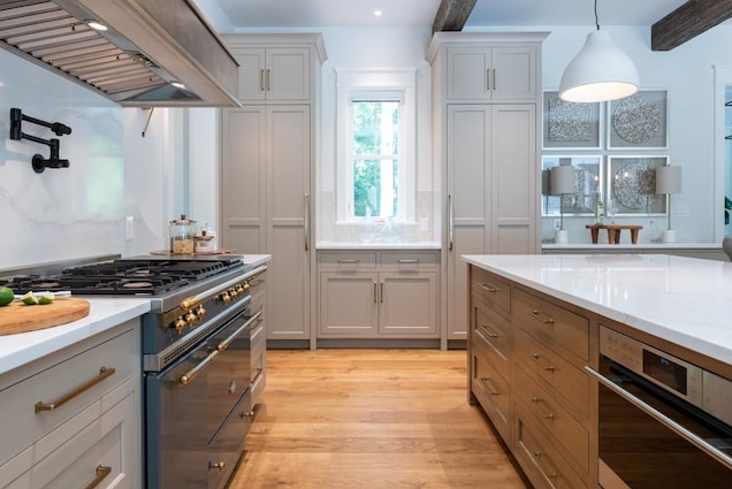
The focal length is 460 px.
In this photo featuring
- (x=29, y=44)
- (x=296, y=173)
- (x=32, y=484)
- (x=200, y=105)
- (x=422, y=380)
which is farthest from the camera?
(x=296, y=173)

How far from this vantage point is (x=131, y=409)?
1.14 meters

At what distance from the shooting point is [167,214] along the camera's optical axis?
2.99m

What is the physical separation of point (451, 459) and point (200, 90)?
2.04 metres

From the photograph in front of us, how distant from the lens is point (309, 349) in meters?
3.97

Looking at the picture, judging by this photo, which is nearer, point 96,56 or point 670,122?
point 96,56

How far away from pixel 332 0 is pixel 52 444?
3969 millimetres

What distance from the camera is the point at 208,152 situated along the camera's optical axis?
146 inches

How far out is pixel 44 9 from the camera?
1.28 meters

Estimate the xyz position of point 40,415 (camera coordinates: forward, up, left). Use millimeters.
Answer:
(805, -304, 576)

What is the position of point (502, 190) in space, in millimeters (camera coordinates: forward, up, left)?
(3968, 471, -1188)

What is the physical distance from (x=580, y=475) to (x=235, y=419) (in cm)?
131

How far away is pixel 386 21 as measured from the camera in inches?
169

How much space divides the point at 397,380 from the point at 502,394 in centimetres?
117

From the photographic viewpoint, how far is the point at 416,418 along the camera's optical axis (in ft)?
8.49

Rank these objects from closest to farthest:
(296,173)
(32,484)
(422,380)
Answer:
(32,484), (422,380), (296,173)

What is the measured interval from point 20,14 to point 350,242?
3.34m

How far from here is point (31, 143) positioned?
5.42 feet

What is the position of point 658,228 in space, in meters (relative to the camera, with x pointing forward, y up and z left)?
(4.61, 0.16, -2.96)

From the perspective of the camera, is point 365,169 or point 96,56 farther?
point 365,169

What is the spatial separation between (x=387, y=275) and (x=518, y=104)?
187 cm

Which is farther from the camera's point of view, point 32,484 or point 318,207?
point 318,207

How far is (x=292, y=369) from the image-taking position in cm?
342
